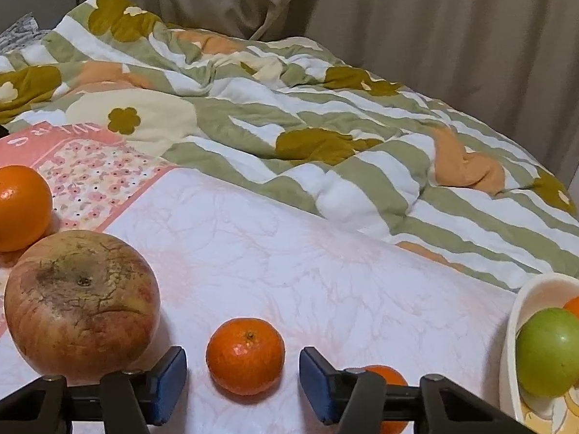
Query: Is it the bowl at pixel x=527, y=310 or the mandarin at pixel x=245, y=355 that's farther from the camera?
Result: the bowl
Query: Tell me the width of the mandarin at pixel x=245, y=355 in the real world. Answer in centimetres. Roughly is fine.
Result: 4cm
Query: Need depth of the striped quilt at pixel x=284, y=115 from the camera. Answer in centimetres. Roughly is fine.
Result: 69cm
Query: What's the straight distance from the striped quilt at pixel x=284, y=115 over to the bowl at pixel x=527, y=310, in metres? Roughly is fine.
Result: 0.62m
